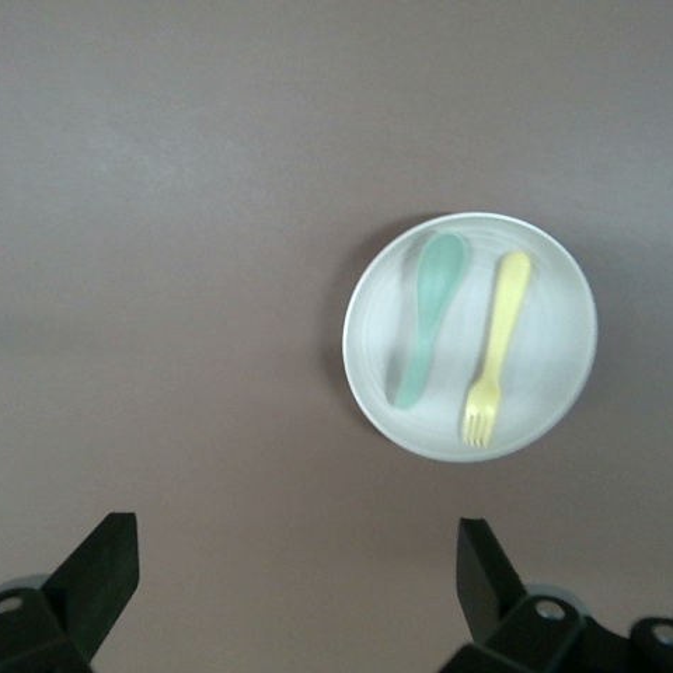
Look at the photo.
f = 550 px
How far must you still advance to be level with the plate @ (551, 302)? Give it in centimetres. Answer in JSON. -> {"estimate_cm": 28.1}
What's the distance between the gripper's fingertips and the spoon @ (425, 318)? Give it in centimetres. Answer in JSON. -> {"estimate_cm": 29.2}
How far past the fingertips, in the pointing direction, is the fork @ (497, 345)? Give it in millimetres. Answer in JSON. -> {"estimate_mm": 280}
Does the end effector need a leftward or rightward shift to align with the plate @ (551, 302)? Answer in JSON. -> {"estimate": "right"}
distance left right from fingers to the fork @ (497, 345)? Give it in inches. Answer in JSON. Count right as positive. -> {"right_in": 5.6}
